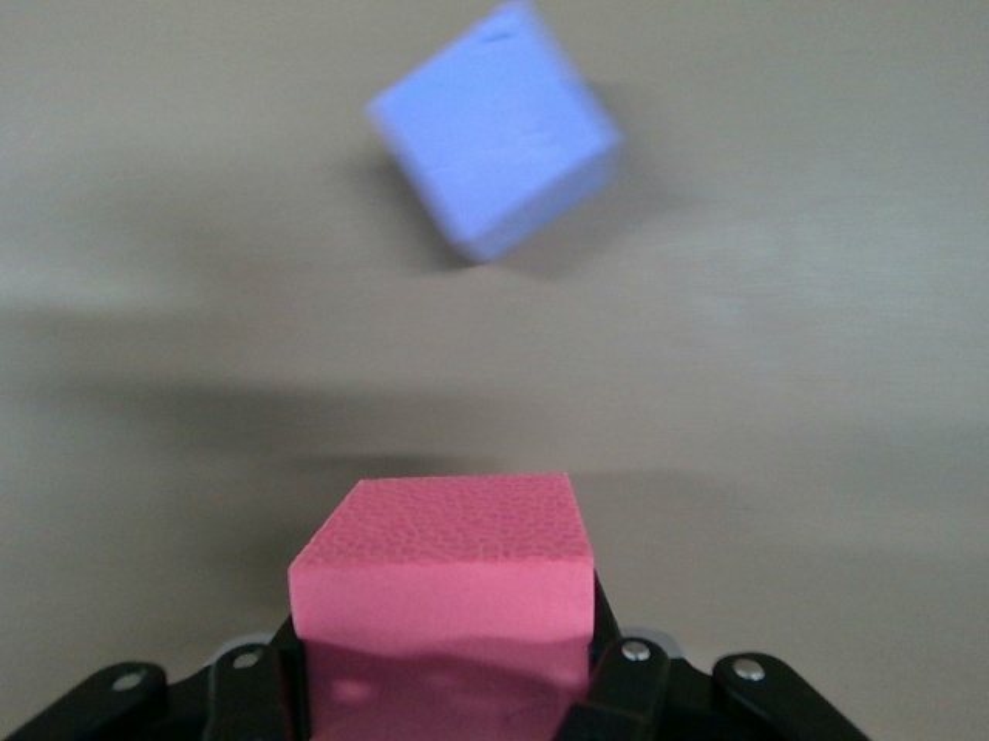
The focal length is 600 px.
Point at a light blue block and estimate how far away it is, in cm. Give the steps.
Location: (496, 130)
Edge pixels: (416, 188), (578, 77)
Apparent size = sqrt((578 - 416)**2 + (188 - 77)**2) = 196 px
Physical size ~ 6.5 cm
Distance = focal length * physical size / apparent size = 600 * 6.5 / 196 = 19.9 cm
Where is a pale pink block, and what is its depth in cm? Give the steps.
Location: (441, 590)
Edge pixels: (292, 607), (592, 607)
Apparent size = 592 - 292 = 300 px
Physical size ~ 5.9 cm
Distance = focal length * physical size / apparent size = 600 * 5.9 / 300 = 11.8 cm
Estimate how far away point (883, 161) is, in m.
0.24
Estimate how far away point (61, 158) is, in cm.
27.7
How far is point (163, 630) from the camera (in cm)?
28.6
